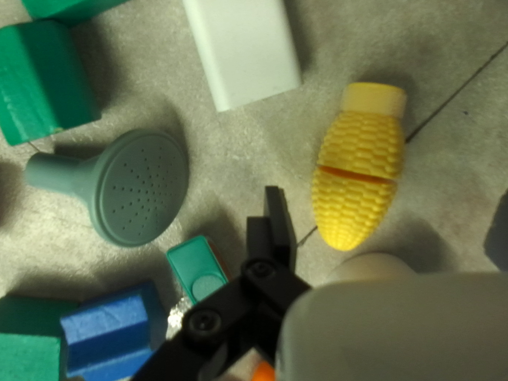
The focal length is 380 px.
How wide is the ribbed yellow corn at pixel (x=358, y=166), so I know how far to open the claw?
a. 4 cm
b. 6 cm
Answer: a.
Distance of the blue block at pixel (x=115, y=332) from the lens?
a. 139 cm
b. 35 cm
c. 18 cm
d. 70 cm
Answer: c.
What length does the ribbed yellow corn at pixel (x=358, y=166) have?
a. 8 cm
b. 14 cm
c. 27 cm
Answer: a.
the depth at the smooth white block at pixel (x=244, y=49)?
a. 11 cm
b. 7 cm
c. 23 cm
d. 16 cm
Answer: d.
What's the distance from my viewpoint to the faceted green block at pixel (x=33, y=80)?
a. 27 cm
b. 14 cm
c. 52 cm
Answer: b.
